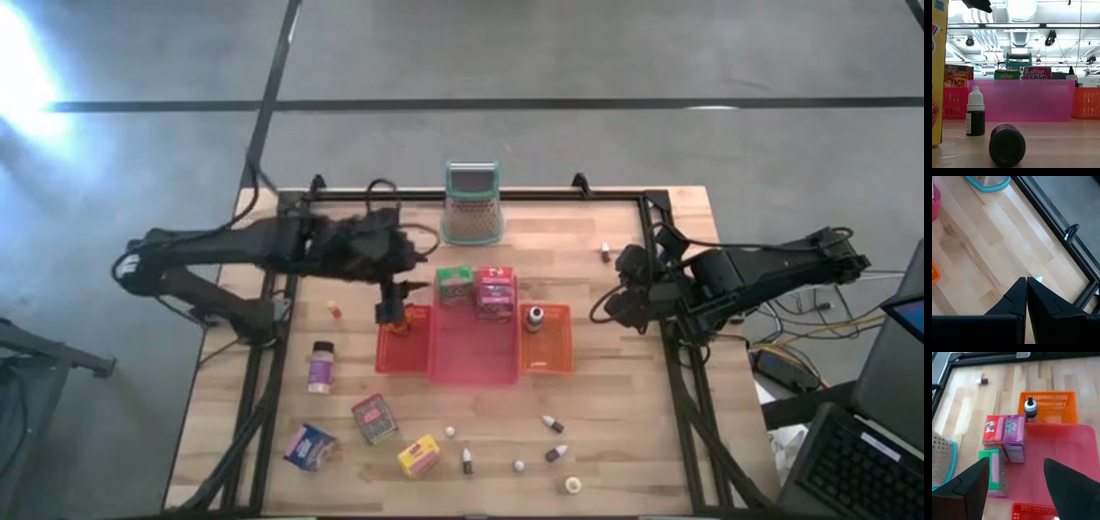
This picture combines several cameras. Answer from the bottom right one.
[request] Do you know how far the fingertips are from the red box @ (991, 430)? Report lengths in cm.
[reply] That's about 20.9 cm.
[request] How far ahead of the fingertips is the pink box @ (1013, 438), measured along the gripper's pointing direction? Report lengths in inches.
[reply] About 7.2 in along the axis.
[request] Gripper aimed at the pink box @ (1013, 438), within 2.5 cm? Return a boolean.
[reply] False
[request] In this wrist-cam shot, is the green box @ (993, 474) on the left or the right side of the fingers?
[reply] Confirmed: left.
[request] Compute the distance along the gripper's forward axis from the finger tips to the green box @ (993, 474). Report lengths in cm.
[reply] 13.4 cm.
